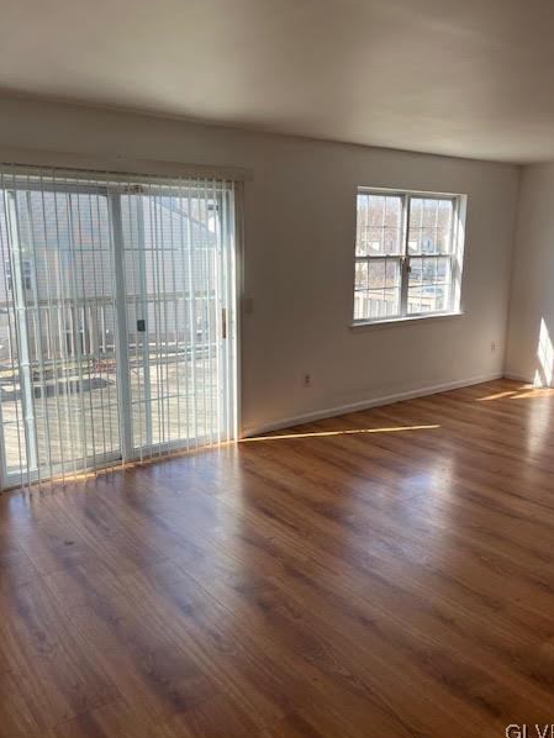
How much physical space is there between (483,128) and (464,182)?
1755 mm

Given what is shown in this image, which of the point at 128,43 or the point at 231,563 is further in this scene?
the point at 231,563

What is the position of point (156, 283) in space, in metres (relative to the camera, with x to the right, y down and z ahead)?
(-0.83, -0.59, 3.98)

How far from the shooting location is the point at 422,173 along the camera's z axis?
5.52 m

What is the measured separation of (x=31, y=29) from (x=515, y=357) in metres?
6.03

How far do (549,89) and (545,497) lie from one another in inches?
93.8

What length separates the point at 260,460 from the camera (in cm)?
426

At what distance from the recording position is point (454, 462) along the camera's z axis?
14.1ft

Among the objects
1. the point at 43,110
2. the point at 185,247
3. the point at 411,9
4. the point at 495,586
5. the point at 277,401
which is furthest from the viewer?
the point at 277,401

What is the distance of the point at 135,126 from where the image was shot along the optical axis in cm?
375

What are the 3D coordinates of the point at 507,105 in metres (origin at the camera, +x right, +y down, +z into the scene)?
(1.38, -1.57, 3.47)

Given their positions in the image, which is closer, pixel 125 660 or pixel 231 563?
pixel 125 660

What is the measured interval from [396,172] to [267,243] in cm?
162

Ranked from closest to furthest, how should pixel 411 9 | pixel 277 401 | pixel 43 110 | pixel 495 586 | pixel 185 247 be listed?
1. pixel 411 9
2. pixel 495 586
3. pixel 43 110
4. pixel 185 247
5. pixel 277 401

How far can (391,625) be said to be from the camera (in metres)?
2.45

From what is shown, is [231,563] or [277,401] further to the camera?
[277,401]

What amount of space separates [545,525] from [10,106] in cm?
385

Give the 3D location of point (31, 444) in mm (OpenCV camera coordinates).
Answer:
(-1561, 482, 3713)

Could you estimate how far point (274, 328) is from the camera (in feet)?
15.6

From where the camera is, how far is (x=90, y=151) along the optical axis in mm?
3587

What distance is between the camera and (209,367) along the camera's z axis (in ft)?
14.3

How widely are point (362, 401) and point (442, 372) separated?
4.04ft

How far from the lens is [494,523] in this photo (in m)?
3.33
